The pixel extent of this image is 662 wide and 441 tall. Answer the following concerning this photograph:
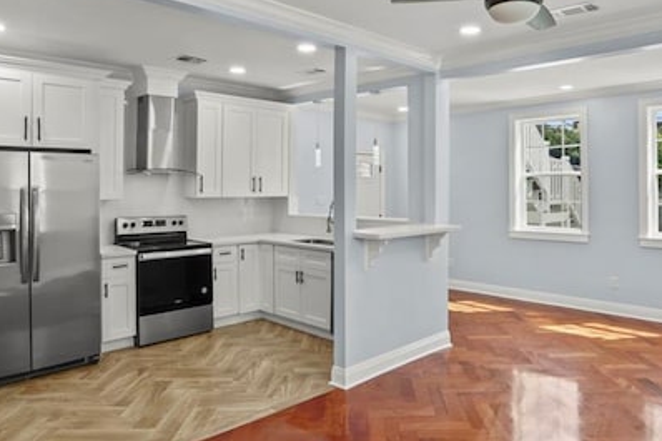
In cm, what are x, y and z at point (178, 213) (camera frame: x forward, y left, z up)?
(572, 159, 8)

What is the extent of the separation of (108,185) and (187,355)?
1.67 m

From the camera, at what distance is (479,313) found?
6095 millimetres

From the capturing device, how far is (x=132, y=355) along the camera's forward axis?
4716mm

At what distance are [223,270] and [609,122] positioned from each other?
457 centimetres

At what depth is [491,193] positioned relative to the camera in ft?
23.3

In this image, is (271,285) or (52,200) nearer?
(52,200)

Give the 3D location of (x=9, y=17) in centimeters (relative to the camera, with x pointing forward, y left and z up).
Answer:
(368, 217, 138)

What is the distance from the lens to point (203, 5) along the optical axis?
3.02 m

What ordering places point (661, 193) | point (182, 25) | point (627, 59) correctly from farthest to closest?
point (661, 193), point (627, 59), point (182, 25)

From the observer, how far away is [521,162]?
684cm

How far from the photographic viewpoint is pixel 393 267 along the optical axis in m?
4.31

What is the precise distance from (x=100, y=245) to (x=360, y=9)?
3.05m

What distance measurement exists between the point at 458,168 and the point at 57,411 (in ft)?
18.3

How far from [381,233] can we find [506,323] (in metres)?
2.47

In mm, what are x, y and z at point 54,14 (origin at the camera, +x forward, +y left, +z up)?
(3605, 1837, 1375)

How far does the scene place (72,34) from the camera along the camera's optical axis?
4.07 m

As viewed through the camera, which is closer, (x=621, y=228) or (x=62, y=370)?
(x=62, y=370)

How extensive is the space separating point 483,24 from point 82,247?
3523 millimetres

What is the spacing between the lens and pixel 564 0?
3209mm

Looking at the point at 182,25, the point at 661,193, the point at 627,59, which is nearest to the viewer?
the point at 182,25

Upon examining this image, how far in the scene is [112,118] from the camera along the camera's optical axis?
4.88 meters

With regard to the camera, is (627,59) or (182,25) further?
(627,59)
